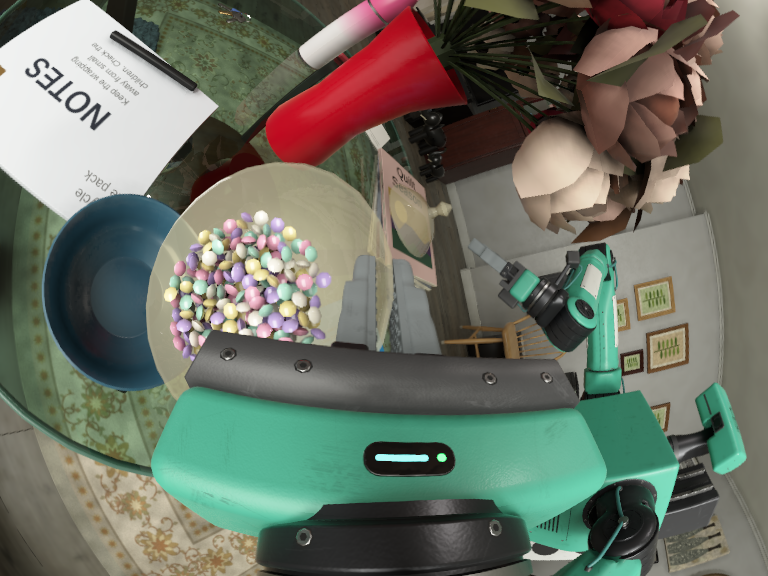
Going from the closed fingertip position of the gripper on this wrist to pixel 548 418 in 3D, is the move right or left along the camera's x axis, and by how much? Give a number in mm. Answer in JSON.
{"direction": "right", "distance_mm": 45}

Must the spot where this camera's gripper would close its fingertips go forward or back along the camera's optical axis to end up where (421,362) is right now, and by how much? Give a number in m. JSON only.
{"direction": "back", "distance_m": 0.087}

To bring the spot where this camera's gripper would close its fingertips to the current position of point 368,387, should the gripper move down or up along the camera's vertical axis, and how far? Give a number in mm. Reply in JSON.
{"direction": "down", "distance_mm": 33}

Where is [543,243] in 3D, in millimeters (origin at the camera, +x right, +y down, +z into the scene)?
(1459, -407, 2379)

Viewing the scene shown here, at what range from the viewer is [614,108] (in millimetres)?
91

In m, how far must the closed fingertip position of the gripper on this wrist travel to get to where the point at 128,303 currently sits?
0.201

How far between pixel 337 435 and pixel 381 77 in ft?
1.023

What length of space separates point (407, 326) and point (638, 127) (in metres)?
0.155

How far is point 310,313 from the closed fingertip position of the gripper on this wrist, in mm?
50

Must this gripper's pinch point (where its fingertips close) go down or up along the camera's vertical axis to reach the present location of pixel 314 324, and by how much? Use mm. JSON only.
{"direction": "down", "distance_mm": 32}

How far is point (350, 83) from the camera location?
0.262m

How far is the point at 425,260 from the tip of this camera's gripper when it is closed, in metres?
0.449

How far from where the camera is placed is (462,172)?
2.530m

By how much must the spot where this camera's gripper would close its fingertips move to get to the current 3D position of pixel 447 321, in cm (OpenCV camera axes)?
(46.4, 25.3, 192.2)

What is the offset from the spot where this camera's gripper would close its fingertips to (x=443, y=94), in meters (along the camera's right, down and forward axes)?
(0.062, -0.187, 0.082)

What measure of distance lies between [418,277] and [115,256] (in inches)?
19.12

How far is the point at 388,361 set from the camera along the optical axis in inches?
3.00

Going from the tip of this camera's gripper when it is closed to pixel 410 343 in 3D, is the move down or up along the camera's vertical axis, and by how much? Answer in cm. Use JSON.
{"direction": "down", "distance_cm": 2.9}

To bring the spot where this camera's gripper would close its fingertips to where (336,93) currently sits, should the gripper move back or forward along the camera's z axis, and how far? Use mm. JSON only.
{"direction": "forward", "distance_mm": 110}

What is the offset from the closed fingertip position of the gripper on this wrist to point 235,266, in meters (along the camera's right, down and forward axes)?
(-0.095, -0.005, 0.009)
